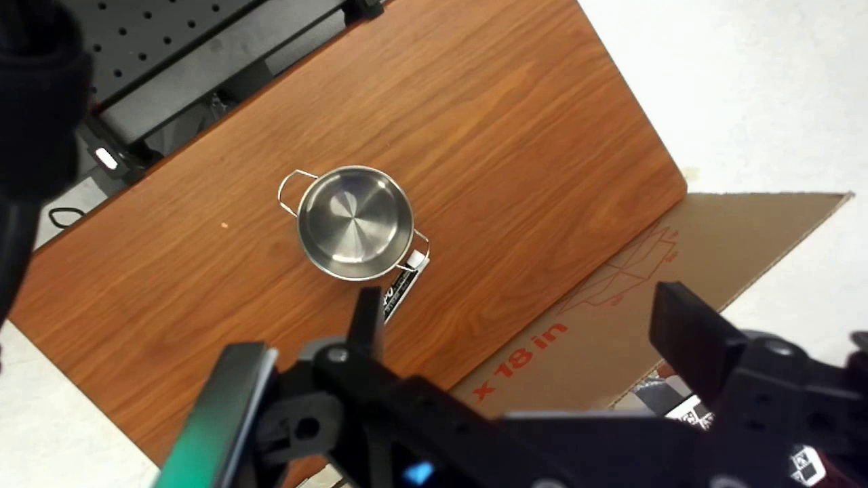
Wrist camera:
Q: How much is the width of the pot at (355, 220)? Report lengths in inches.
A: 3.8 in
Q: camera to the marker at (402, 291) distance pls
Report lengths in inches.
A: 18.9 in
